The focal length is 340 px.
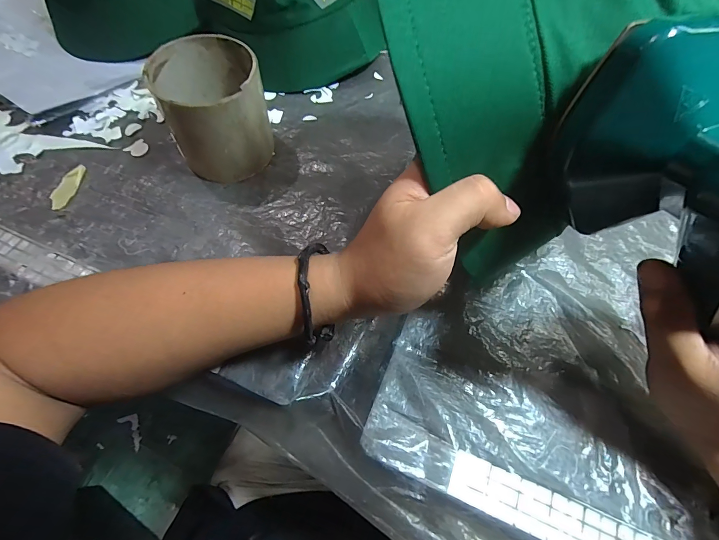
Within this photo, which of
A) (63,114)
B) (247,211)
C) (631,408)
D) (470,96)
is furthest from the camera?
(63,114)

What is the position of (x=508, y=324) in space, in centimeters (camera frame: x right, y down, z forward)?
(11.8, 4.3, 26.8)

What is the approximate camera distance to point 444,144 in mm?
149

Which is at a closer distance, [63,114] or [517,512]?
[517,512]

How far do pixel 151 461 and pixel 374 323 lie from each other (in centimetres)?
103.0

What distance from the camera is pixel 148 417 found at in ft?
3.20

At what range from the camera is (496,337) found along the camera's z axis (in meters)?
0.26

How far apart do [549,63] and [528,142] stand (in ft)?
0.10

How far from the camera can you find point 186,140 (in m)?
0.29

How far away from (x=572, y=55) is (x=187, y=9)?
0.48 m

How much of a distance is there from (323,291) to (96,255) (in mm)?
231

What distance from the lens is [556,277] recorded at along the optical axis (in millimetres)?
287

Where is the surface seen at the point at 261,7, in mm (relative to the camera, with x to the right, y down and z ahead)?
(-100, -267, 345)

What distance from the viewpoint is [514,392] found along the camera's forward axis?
0.796ft

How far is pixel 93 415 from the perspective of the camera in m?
0.96

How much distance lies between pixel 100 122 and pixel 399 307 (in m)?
0.40

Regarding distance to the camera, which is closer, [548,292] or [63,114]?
[548,292]

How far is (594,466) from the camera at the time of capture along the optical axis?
0.735ft

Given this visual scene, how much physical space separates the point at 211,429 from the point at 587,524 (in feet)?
3.36

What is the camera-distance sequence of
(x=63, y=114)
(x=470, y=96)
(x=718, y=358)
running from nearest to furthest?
1. (x=470, y=96)
2. (x=718, y=358)
3. (x=63, y=114)

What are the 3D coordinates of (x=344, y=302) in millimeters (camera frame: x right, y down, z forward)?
(-8, 18, 183)

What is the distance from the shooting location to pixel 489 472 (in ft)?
0.73

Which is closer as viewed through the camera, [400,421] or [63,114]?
[400,421]
